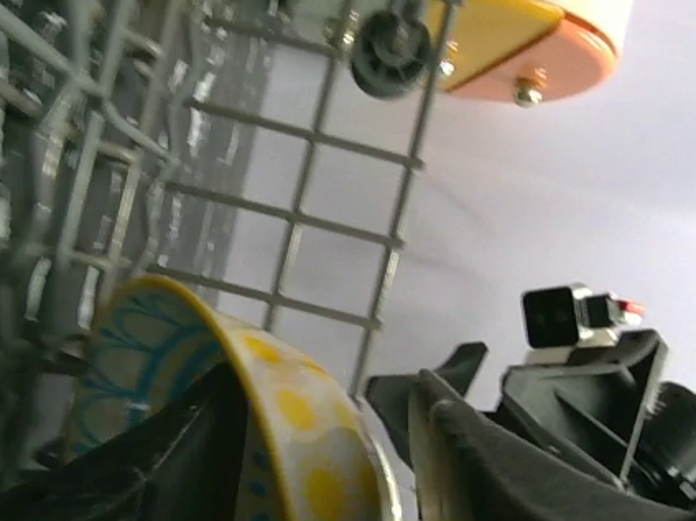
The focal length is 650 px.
the yellow bowl @ <303, 508> distance from pixel <104, 99>:
129mm
measured depth of the yellow bowl @ <303, 508>:
108mm
lens-to-pixel <430, 173> distance:
610mm
farther one between pixel <686, 178> and pixel <647, 380>:
pixel <686, 178>
depth excess of pixel <660, 68> over pixel <104, 99>:
444mm
pixel <292, 166> depth (from camera):
594mm
pixel <533, 140> depth (from camera):
618mm
